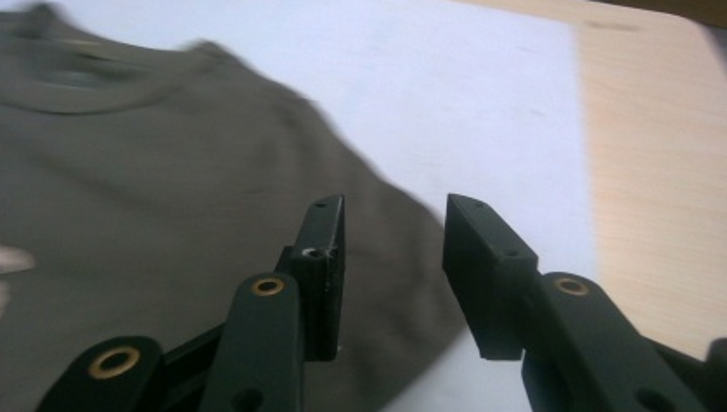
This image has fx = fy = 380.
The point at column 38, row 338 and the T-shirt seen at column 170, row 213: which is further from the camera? The T-shirt seen at column 170, row 213.
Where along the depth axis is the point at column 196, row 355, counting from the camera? Roughly 0.064 metres.
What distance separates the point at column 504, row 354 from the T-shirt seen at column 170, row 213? Roughly 0.142 metres.
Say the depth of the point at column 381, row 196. Roughly 0.170 metres.
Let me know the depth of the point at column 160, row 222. Roughly 0.157 metres.
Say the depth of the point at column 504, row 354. Roughly 0.079 metres.
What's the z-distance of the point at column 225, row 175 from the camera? Roughly 0.174 metres.
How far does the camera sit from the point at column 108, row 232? Roughly 0.153 metres.
